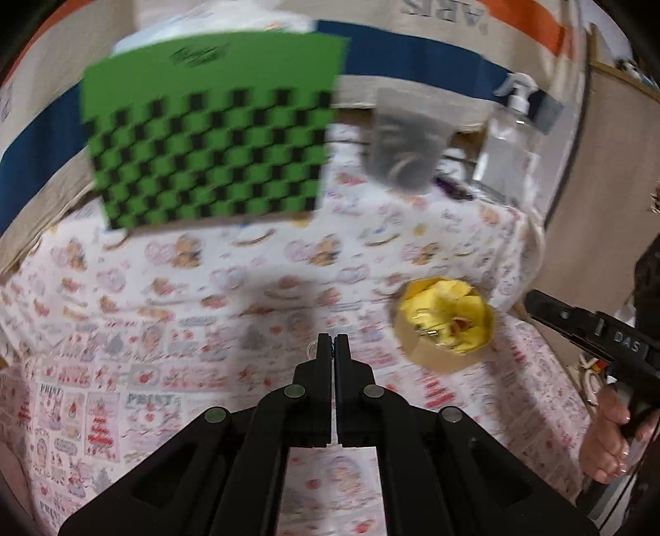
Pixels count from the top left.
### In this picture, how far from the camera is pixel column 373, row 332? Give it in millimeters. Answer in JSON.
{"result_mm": 285}

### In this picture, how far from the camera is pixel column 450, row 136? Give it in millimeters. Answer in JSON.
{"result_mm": 214}

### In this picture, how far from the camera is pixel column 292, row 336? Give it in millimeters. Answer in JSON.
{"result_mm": 264}

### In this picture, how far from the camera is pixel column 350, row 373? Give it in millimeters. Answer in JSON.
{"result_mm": 90}

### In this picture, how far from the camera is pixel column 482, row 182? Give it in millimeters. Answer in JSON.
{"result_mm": 312}

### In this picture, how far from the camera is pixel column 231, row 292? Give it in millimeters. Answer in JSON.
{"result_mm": 248}

